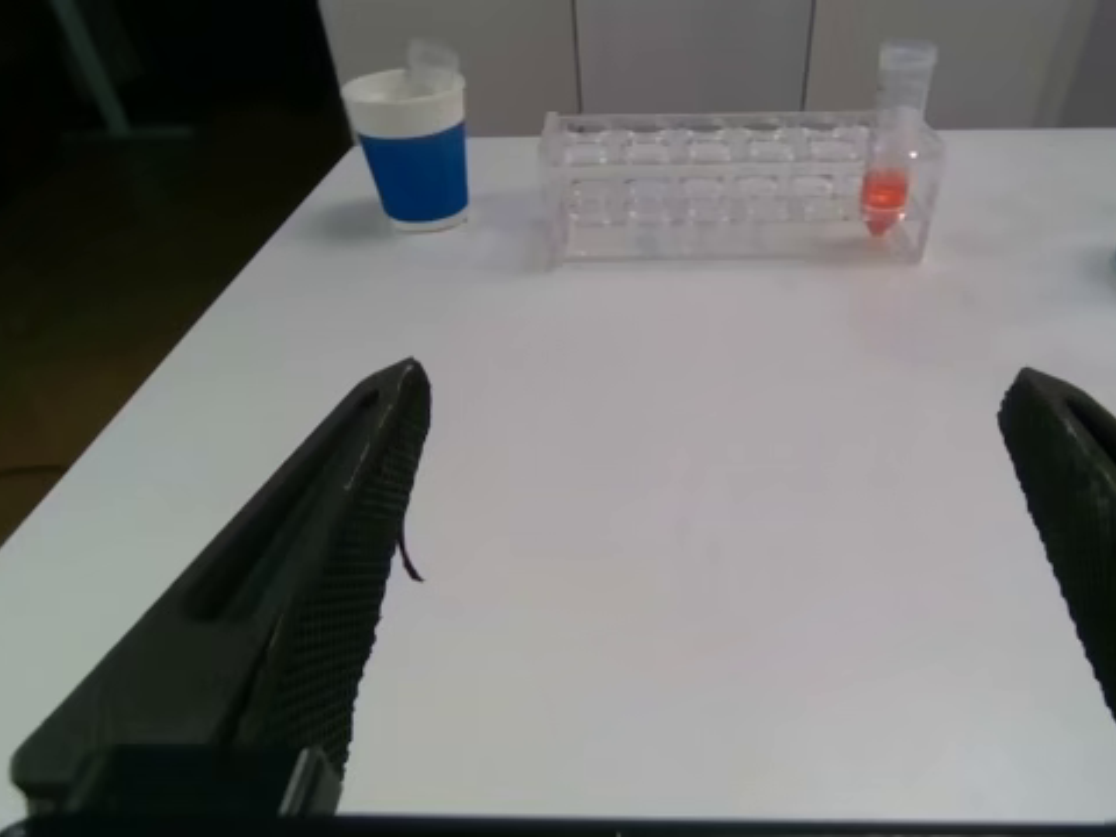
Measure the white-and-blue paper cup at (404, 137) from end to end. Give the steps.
Real size ≈ 10.8 cm
Endpoints: (402, 70), (409, 230)
Size in pixels = √((409 − 402)² + (230 − 70)²) = 160 px
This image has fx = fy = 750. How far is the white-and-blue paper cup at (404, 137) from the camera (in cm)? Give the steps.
Distance from the camera = focal length × real size ÷ size in pixels = 750 × 10.8 ÷ 160 = 50.6 cm
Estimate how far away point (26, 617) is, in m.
0.276
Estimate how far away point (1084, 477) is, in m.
0.099
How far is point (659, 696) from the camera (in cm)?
24.8
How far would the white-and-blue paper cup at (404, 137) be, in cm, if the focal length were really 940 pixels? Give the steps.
Distance from the camera = focal length × real size ÷ size in pixels = 940 × 10.8 ÷ 160 = 63.5 cm
